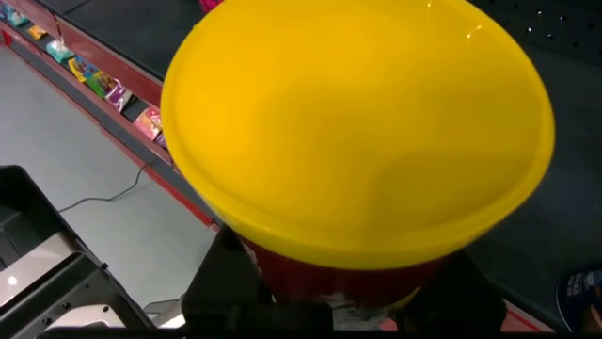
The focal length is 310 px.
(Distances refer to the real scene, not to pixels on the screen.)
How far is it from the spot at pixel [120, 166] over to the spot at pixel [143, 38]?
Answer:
1173 millimetres
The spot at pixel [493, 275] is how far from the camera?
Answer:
231 millimetres
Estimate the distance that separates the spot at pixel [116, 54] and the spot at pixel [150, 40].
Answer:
50 millimetres
